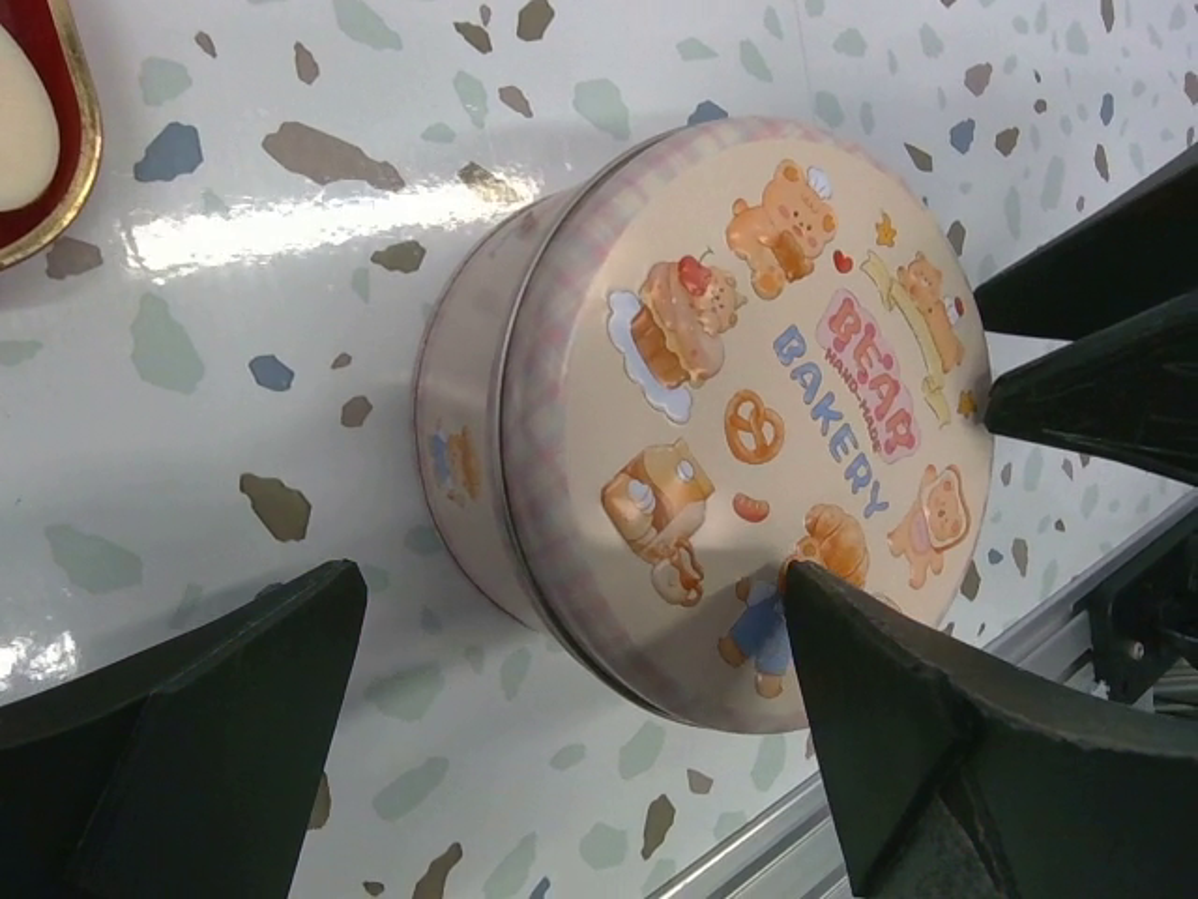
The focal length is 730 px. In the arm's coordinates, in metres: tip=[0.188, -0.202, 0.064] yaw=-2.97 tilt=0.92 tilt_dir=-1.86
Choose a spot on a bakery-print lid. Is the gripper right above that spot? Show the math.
Bakery-print lid: at (745, 375)
Spot straight below the gripper: (570, 576)
Error right in the picture ≈ 0.029 m
Error up in the picture ≈ 0.041 m
Picture right, in the arm's axes = (cos(yaw), sin(yaw)) = (cos(-2.97), sin(-2.97)) = (-0.985, -0.171)
Picture up, in the arm's axes = (-sin(yaw), cos(yaw)) = (0.171, -0.985)
Move = error right × picture right + error up × picture up = 0.029 × (-0.985, -0.171) + 0.041 × (0.171, -0.985) = (-0.022, -0.045) m
Target = tip + move = (0.188, -0.202) + (-0.022, -0.045) = (0.166, -0.247) m
Length of the move = √((-0.022)² + (-0.045)²) = 0.050 m
Lined up (within 0.02 m)? 0.050 ≥ 0.02, so no
